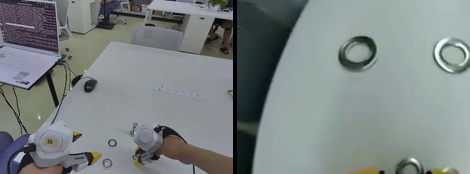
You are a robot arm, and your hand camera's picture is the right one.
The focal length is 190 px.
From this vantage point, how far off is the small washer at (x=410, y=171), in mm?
about 117 millimeters

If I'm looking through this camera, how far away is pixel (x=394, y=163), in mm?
about 122 millimeters

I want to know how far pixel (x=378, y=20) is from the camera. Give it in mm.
about 179 millimeters

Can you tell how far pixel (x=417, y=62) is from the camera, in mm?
about 149 millimeters

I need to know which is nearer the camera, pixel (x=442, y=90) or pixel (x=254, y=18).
pixel (x=442, y=90)

